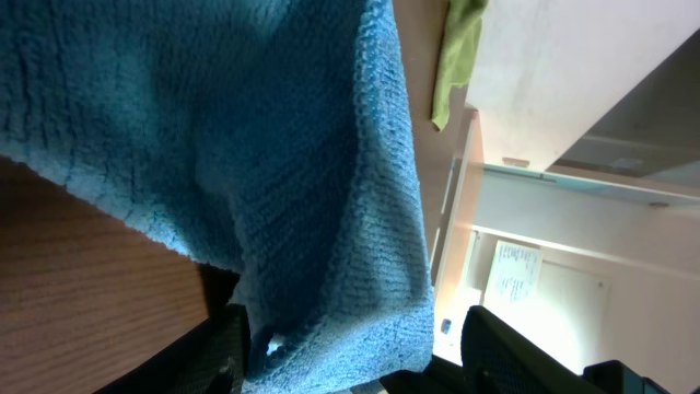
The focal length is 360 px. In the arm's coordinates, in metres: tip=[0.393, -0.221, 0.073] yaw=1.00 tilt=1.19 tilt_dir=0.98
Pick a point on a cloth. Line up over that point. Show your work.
Cloth: pixel (208, 113)
Where the gripper would land: (298, 306)
Error right in the picture ≈ 0.029 m, ignoring height (the point only appears left of the landing spot because of the viewpoint)
Error up in the picture ≈ 0.044 m
Picture right, in the arm's axes = (cos(yaw), sin(yaw)) = (cos(1.00), sin(1.00)) = (0.540, 0.841)
Picture up, in the arm's axes = (-sin(yaw), cos(yaw)) = (-0.841, 0.540)
Move = error right · picture right + error up · picture up = 0.029 · (0.540, 0.841) + 0.044 · (-0.841, 0.540) = (-0.021, 0.048) m
Goal = tip + move = (0.393, -0.221) + (-0.021, 0.048) = (0.372, -0.173) m
Distance to move = √((-0.021)² + 0.048²) = 0.052 m
Lined up to begin with (within 0.02 m)? 0.052 ≥ 0.02, so no
